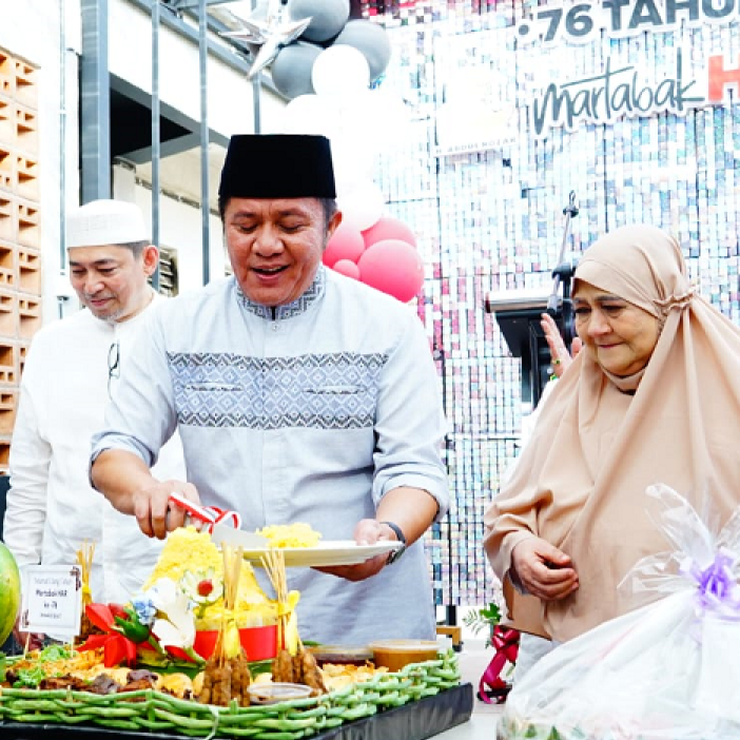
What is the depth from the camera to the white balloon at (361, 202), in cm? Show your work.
Opposite edges: (361, 181), (361, 231)
Physical span across the view ≈ 26.4 cm
Apparent span = 231 − 181 = 50 px
Focal length ≈ 1290 px
Distance from the camera = focal length × physical span ÷ apparent span = 1290 × 26.4 ÷ 50 = 681.1 cm
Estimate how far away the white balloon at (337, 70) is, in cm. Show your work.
Opposite edges: (311, 71), (370, 71)
Physical span across the view ≈ 34.0 cm
Apparent span = 370 − 311 = 59 px
Distance from the camera = focal length × physical span ÷ apparent span = 1290 × 34.0 ÷ 59 = 743.4 cm
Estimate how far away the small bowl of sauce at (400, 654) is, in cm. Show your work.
Opposite edges: (371, 655), (437, 655)
Physical span across the view ≈ 8.7 cm
Apparent span = 437 − 371 = 66 px
Distance from the camera = focal length × physical span ÷ apparent span = 1290 × 8.7 ÷ 66 = 170.0 cm
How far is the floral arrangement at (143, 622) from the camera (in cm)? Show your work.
Opposite edges: (85, 617), (195, 617)
Physical span across the view ≈ 13.4 cm
Apparent span = 195 − 85 = 110 px
Distance from the camera = focal length × physical span ÷ apparent span = 1290 × 13.4 ÷ 110 = 157.1 cm
